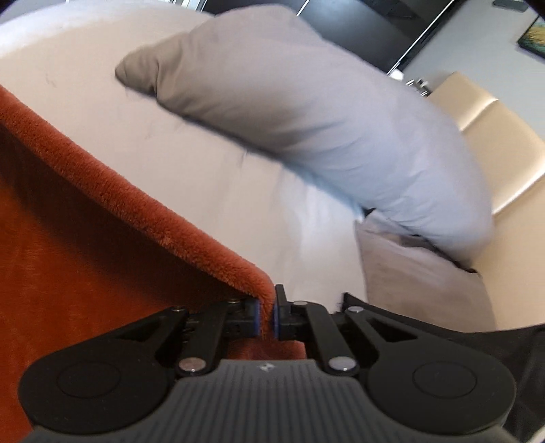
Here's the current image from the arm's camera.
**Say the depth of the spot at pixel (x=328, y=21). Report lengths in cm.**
150.3cm

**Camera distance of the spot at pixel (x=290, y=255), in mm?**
369mm

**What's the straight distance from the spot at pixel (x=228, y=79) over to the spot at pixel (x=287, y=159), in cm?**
18.6cm

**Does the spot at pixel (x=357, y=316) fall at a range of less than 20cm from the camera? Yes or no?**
Yes

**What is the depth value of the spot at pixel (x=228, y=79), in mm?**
386mm

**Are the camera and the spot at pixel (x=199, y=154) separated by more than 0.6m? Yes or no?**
No

